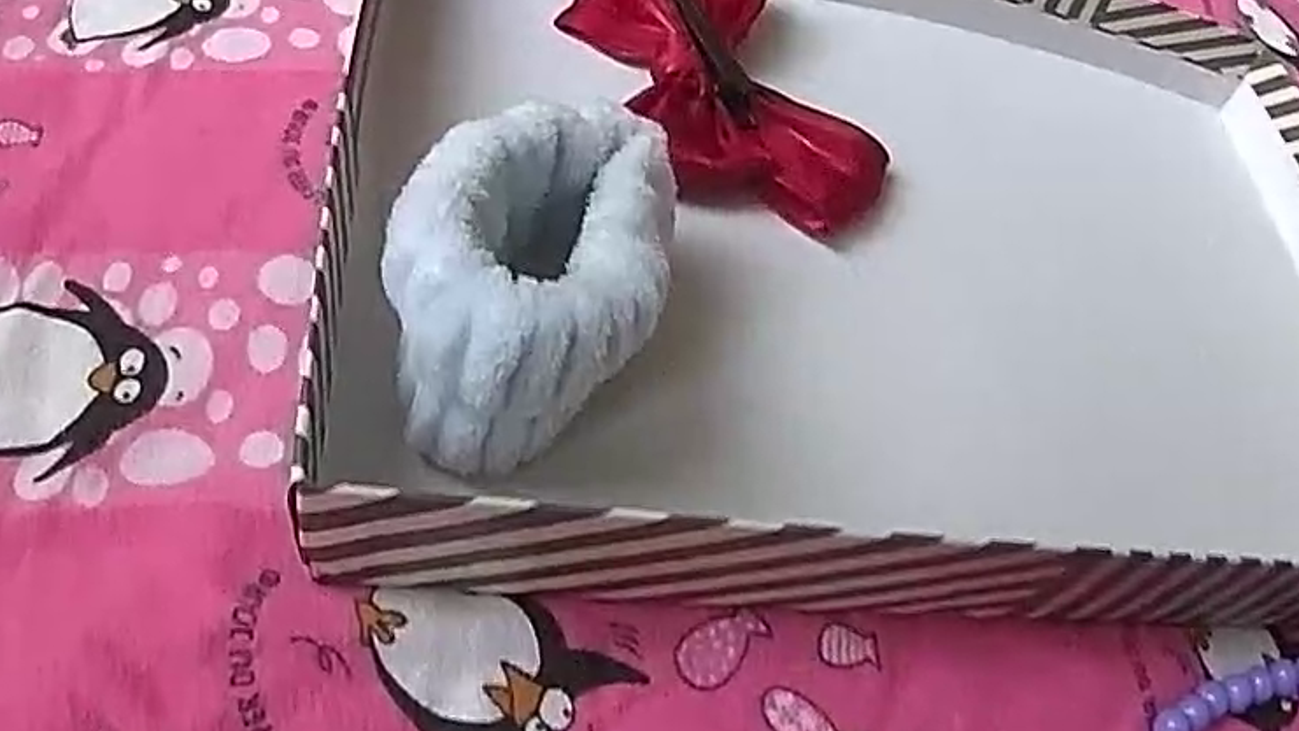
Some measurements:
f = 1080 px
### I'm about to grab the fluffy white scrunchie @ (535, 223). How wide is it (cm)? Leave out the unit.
5

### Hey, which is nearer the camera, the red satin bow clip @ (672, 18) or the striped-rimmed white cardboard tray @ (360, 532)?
striped-rimmed white cardboard tray

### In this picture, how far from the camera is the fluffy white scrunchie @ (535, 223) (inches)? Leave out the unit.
8

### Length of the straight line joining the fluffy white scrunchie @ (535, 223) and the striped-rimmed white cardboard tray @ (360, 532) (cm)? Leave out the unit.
7

